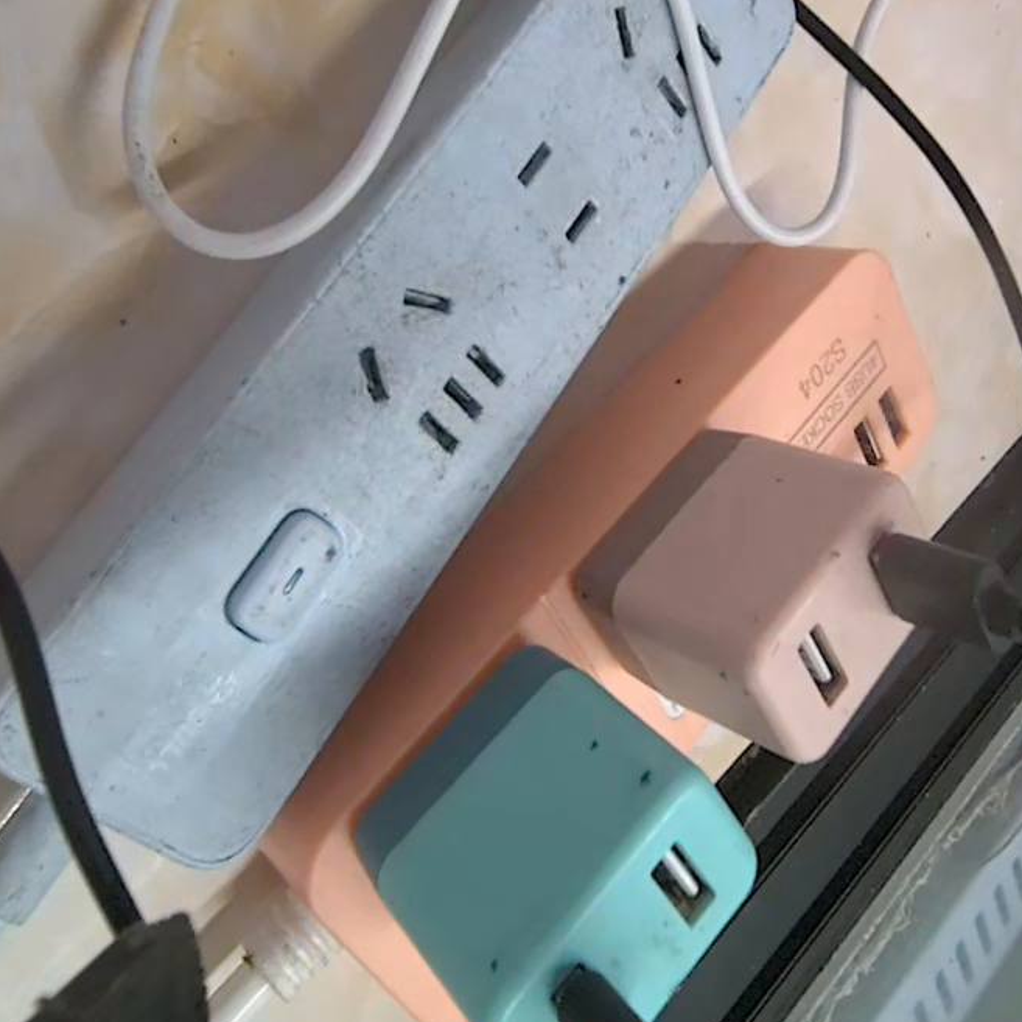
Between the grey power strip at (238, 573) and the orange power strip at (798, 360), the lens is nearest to the grey power strip.
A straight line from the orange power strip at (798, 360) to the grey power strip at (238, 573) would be 0.11 meters long.
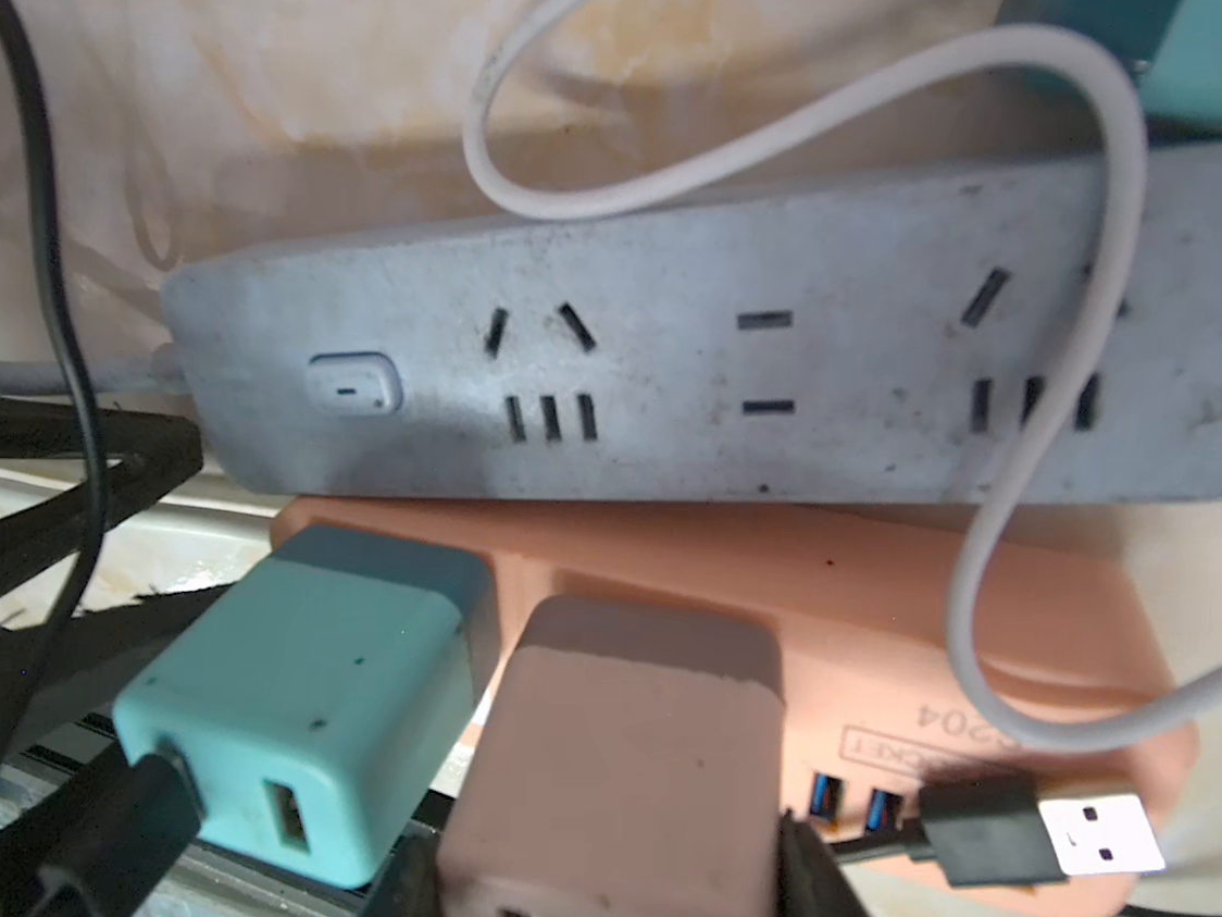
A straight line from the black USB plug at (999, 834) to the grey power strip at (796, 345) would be 0.08 meters long.
